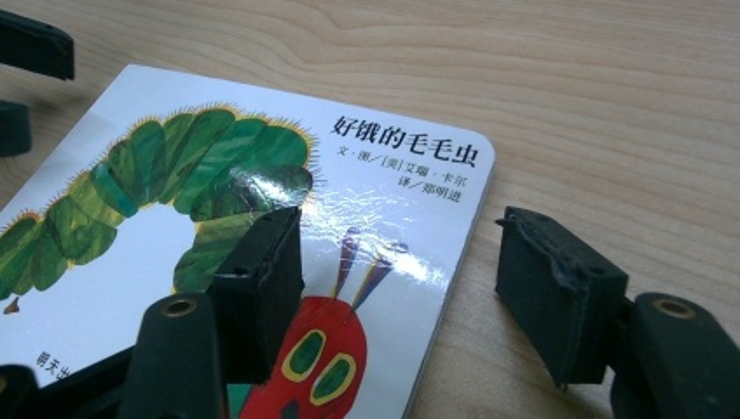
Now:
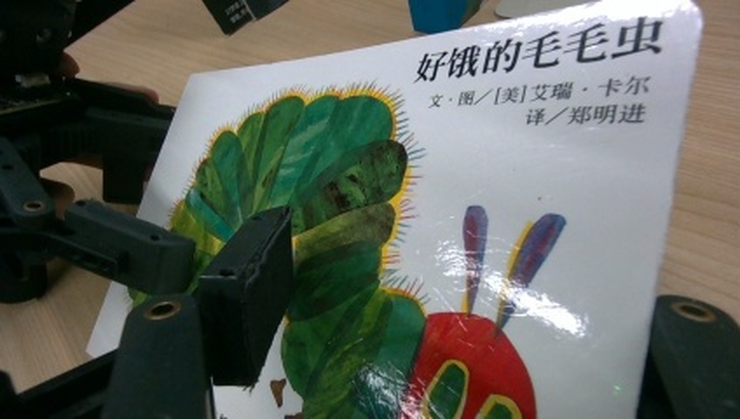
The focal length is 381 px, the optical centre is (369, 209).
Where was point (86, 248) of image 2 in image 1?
moved
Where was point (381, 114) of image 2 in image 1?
moved
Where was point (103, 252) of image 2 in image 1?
moved
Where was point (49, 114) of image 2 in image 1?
out of view
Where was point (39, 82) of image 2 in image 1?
out of view
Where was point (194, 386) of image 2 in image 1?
on the gripper
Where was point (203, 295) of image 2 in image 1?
on the gripper
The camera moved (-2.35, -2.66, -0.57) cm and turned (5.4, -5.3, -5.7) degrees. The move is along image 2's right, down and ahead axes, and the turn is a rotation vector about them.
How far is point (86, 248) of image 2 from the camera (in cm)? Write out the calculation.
Match in image 1: it moved, so can't triangulate
Depth ~ 12.0 cm
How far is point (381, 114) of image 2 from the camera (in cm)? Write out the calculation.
Match in image 1: it moved, so can't triangulate
Depth ~ 9.8 cm
